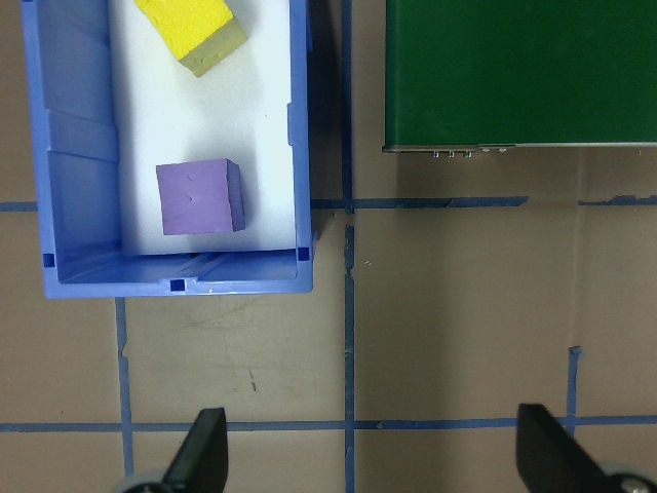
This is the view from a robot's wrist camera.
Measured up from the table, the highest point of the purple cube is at nine centimetres.
